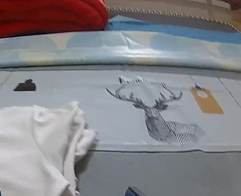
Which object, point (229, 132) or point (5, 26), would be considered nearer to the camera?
point (229, 132)

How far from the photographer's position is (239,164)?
0.398 meters

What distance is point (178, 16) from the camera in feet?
4.452

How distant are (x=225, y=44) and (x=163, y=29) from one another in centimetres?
28.5

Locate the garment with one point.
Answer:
(13,170)

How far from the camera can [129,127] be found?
460mm

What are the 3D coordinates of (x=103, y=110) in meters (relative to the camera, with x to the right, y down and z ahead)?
(-0.035, 0.025, 0.504)

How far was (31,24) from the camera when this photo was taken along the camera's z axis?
880mm

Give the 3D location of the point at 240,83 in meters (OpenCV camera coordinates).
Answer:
(0.376, -0.054, 0.696)

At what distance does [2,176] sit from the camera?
26.9cm

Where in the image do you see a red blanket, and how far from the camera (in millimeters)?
(32, 5), 822 millimeters

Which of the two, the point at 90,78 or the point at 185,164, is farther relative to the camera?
the point at 90,78

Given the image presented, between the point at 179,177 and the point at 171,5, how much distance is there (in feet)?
4.000

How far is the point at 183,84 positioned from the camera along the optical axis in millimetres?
641

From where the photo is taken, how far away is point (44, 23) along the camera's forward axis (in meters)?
0.884

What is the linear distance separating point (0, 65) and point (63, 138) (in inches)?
18.25

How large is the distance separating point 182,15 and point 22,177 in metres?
1.335

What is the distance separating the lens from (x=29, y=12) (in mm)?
847

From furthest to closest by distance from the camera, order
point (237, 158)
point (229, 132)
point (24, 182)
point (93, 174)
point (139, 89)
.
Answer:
1. point (139, 89)
2. point (229, 132)
3. point (237, 158)
4. point (93, 174)
5. point (24, 182)
